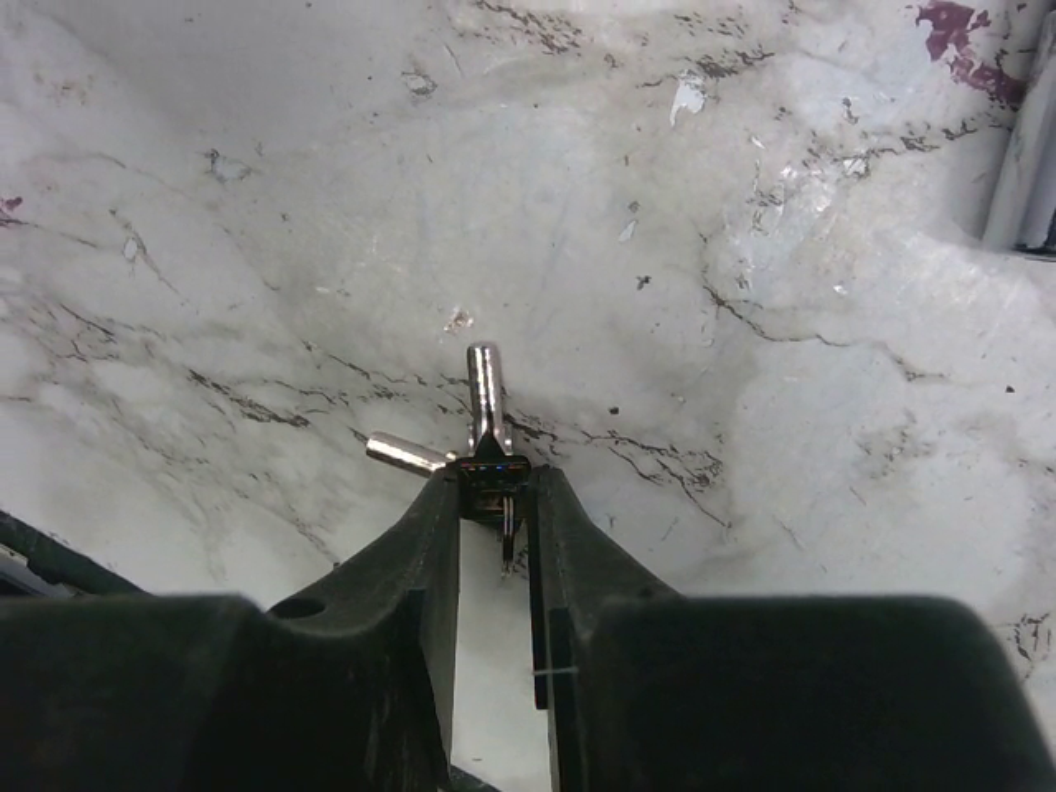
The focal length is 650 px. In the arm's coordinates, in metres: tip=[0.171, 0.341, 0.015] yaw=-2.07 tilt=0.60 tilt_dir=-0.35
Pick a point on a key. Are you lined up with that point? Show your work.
Key: at (482, 395)
Where the gripper would land, going straight down: (507, 485)
Offset right in the image ≈ -0.005 m
Offset up in the image ≈ 0.021 m
Image right, in the arm's axes = (cos(yaw), sin(yaw)) = (cos(-2.07), sin(-2.07)) = (-0.479, -0.878)
Image up, in the arm's axes = (-sin(yaw), cos(yaw)) = (0.878, -0.479)
Move = offset right × image right + offset up × image up = -0.005 × (-0.479, -0.878) + 0.021 × (0.878, -0.479) = (0.021, -0.006) m
Target = tip + move = (0.171, 0.341) + (0.021, -0.006) = (0.192, 0.335) m
Distance to move = √(0.021² + (-0.006)²) = 0.022 m
Lined up (within 0.02 m)? 0.022 ≥ 0.02, so no
